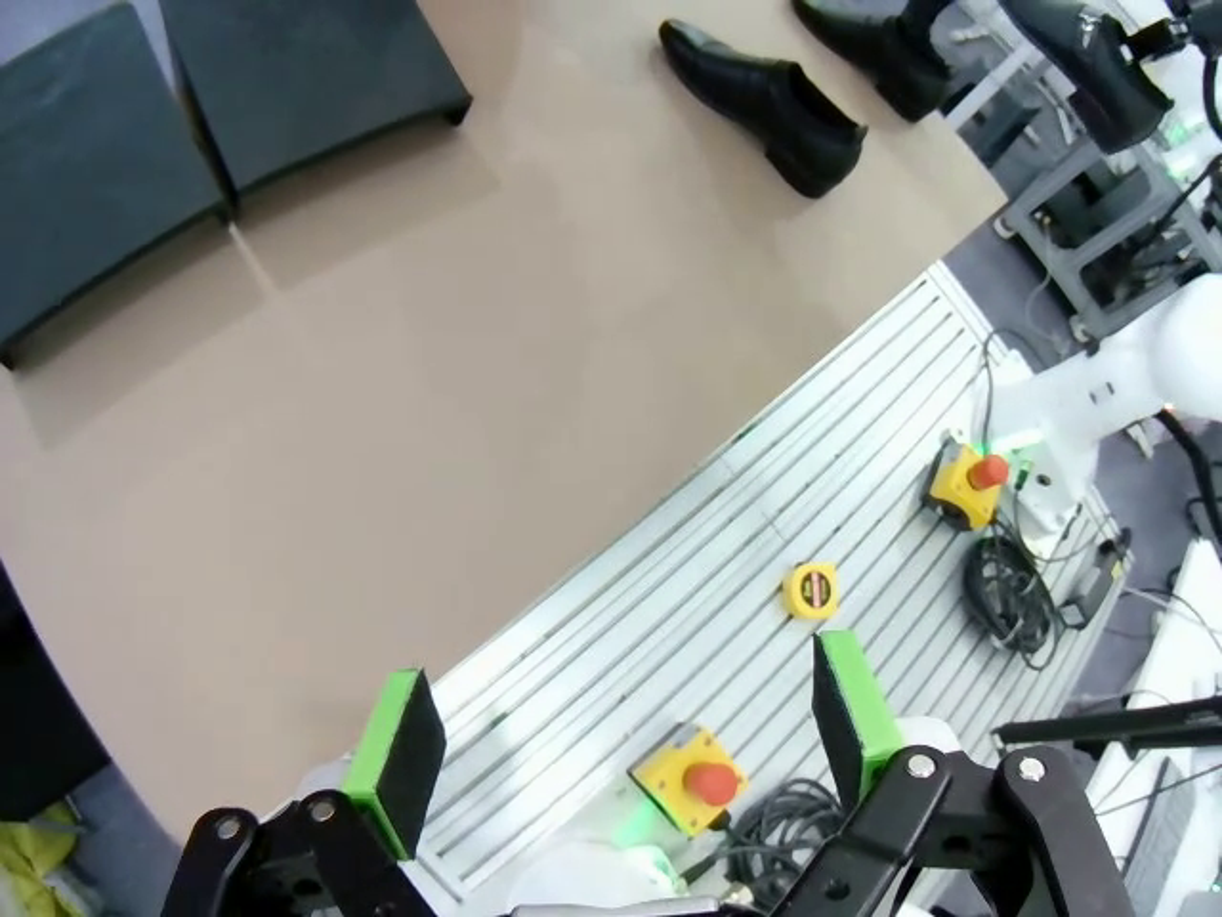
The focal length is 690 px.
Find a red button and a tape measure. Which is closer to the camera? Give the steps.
Red button: pixel (711, 782), depth ≈ 54.0 cm
Tape measure: pixel (808, 591), depth ≈ 70.4 cm
Depths: 54.0 < 70.4
Answer: red button
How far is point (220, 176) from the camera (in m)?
0.442
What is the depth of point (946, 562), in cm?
79.6
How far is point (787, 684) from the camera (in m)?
0.688
